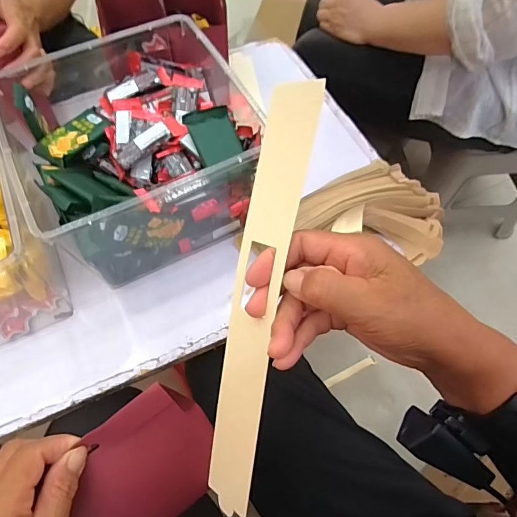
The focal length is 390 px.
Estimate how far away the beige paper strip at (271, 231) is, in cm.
29.2
